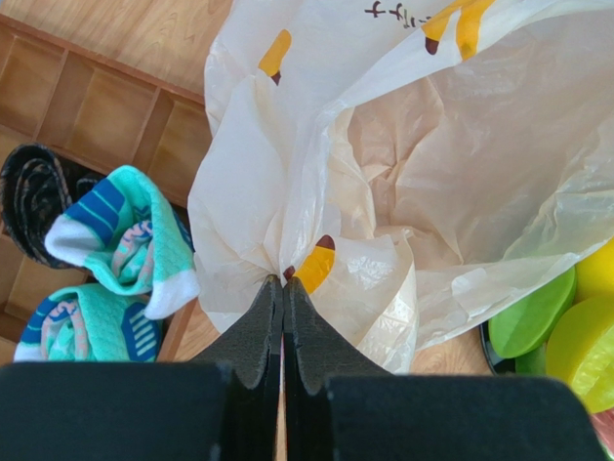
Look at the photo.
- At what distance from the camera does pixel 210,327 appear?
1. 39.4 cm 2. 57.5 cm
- 1
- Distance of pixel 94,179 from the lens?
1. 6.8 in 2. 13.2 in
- 2
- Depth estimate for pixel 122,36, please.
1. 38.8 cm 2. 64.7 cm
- 1
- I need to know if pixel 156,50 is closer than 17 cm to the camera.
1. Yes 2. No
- 2
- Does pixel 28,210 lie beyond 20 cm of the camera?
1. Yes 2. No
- 1
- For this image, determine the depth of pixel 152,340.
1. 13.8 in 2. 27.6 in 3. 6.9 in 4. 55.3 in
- 1
